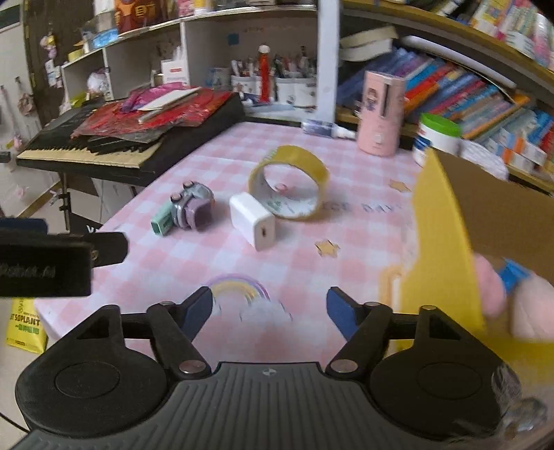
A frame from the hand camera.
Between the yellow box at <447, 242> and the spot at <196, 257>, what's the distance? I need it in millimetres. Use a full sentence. The yellow box at <447, 242> and the spot at <196, 257> are 239 mm apart.
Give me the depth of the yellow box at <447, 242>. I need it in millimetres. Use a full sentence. Along the camera's viewing axis, the yellow box at <447, 242> is 143 mm out.
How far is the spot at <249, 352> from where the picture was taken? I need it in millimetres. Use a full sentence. Seen from the camera, the spot at <249, 352> lies at a depth of 195 mm.
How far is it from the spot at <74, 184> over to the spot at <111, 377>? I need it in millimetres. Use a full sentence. The distance of the spot at <74, 184> from the spot at <111, 377> is about 2518 mm.
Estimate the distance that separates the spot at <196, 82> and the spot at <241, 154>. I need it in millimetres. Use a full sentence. From the spot at <196, 82> to the spot at <241, 154> it is 410 mm.
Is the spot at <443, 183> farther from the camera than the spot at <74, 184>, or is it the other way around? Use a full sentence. Between the spot at <74, 184> and the spot at <443, 183>, the one that lies farther from the camera is the spot at <74, 184>.
